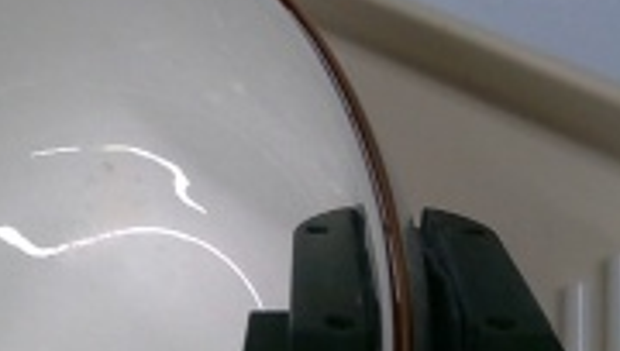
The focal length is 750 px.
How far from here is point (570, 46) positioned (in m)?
0.134

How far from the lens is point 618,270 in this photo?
0.381 ft

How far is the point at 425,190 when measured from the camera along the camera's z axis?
131mm

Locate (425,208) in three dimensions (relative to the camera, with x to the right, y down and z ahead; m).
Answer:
(0.020, 0.006, 0.129)

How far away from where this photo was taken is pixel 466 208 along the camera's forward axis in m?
0.128

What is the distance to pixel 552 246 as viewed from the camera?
0.400ft

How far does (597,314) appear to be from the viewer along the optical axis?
0.116 meters

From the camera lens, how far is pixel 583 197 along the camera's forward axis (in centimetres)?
12.3

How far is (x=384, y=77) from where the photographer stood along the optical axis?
140 millimetres

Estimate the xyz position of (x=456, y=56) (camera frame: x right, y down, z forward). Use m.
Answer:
(0.026, -0.020, 0.133)

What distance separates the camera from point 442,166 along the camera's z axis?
132 millimetres
